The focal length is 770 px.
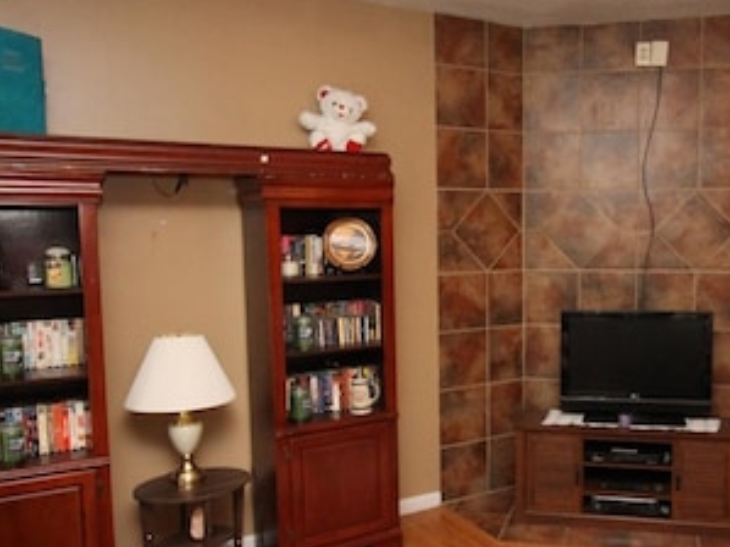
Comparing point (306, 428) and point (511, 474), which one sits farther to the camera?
point (511, 474)

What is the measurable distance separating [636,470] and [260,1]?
9.50 ft

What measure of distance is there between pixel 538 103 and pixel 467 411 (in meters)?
1.77

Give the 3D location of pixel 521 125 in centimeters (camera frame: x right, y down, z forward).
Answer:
(89, -82, 432)

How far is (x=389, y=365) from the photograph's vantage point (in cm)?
361

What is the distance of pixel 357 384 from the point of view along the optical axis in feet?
12.0

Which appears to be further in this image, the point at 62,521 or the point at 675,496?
the point at 675,496

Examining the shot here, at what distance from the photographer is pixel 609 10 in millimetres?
3931

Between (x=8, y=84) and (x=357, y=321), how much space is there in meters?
1.64

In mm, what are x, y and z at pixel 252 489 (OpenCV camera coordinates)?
(-520, 1041, 3755)

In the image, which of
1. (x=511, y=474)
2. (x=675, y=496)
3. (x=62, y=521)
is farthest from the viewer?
(x=511, y=474)

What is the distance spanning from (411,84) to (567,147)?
948 mm

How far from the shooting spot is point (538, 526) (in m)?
3.82

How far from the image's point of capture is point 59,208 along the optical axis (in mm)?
3303

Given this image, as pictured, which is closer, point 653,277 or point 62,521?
point 62,521

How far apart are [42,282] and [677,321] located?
2.93 m

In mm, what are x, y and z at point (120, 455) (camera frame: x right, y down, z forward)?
(-1032, 796, 3490)

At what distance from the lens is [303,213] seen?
376 cm

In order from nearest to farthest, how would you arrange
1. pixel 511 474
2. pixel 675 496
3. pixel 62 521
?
pixel 62 521, pixel 675 496, pixel 511 474

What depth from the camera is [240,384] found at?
12.1 feet

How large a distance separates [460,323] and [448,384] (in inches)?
13.5

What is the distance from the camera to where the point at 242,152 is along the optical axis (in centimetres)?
329

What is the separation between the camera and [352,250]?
3.57 meters
